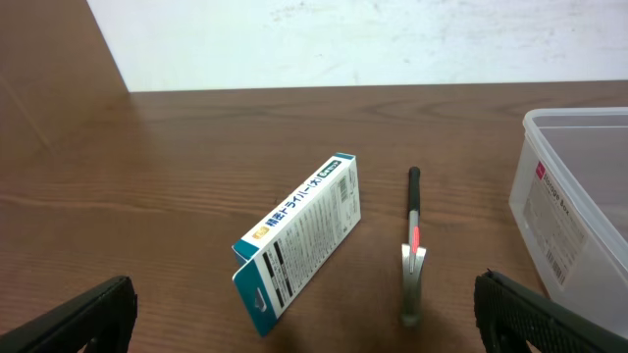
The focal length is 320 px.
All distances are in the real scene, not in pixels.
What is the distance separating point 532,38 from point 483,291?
1.880 feet

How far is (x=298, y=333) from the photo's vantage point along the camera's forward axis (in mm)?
243

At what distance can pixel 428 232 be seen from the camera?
30.8cm

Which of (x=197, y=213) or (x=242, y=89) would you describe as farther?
(x=242, y=89)

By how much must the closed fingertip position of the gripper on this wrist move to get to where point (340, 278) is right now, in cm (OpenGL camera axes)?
(2.1, -5.5, -18.2)

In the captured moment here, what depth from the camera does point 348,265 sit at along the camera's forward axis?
28.8cm

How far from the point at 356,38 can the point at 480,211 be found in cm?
37.0

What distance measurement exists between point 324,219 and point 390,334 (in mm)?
100

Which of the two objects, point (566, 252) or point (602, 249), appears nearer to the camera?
point (602, 249)

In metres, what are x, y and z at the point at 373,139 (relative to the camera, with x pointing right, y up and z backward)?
(0.080, 0.052, -0.449)

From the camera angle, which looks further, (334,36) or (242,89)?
(242,89)

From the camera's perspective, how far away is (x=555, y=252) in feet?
0.755

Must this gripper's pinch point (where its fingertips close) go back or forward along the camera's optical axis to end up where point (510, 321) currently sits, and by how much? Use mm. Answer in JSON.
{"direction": "back", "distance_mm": 18}

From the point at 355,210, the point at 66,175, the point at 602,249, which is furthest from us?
the point at 66,175

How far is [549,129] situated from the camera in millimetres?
269

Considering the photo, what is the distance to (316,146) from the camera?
44.9 centimetres

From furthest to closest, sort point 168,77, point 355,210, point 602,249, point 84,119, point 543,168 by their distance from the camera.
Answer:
1. point 168,77
2. point 84,119
3. point 355,210
4. point 543,168
5. point 602,249

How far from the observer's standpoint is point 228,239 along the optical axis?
12.81 inches

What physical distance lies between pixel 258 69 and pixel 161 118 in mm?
201

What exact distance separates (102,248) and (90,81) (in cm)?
42.6

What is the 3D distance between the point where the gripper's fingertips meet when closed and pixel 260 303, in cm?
14.7

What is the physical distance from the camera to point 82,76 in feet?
1.919

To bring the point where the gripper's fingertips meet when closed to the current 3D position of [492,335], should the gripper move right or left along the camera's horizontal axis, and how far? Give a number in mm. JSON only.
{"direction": "right", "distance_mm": 48}

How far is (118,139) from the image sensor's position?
1.718 ft

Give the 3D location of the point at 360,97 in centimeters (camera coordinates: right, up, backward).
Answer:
(7.7, 14.0, -56.1)

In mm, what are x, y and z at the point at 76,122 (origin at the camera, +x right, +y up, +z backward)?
(-439, 100, -576)

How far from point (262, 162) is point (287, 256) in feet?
0.704
